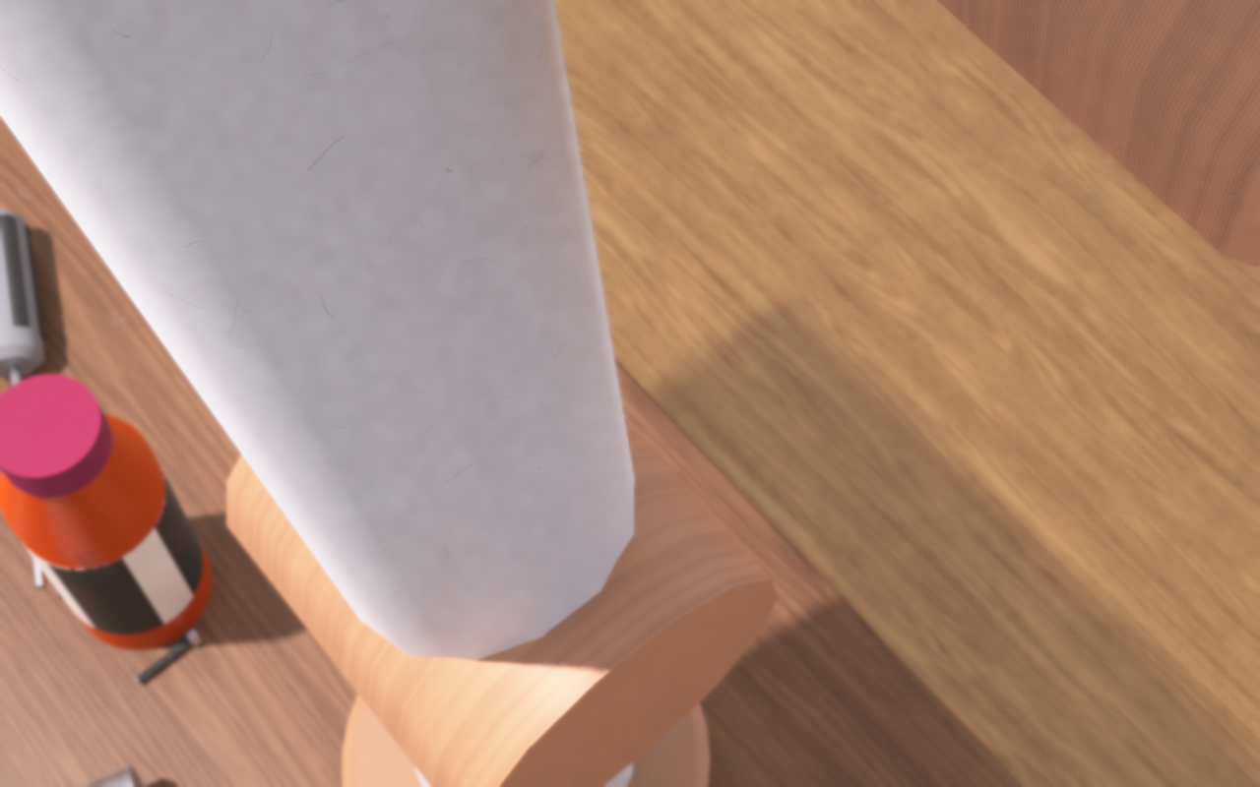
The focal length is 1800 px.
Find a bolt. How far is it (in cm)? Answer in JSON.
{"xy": [189, 639], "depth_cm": 56.2}
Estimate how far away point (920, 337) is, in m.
1.645
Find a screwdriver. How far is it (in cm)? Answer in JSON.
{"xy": [19, 313], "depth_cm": 59.5}
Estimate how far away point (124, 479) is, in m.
0.488
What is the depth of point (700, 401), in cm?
161.1
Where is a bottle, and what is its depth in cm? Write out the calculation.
Pixel: (98, 514)
Opposite edges: (33, 556), (159, 465)
Apparent size = sqrt((159 - 33)**2 + (556 - 465)**2) = 155 px
True size ~ 4.2 cm
Depth = focal length * true size / apparent size = 1800 * 4.2 / 155 = 48.8 cm
